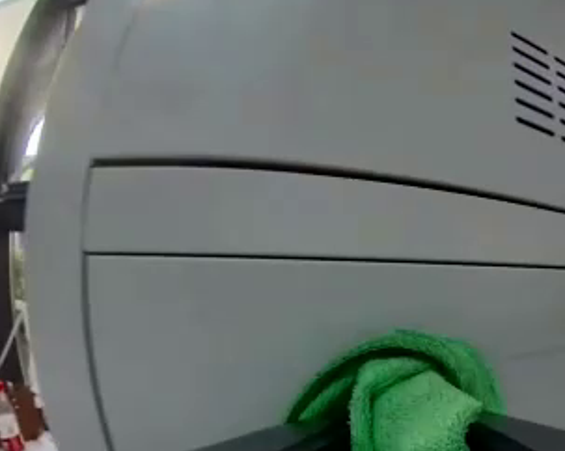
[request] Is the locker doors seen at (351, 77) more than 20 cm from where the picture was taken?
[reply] no
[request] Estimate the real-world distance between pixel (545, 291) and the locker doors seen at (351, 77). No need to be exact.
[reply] about 13 cm
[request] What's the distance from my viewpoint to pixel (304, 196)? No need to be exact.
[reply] about 10 cm
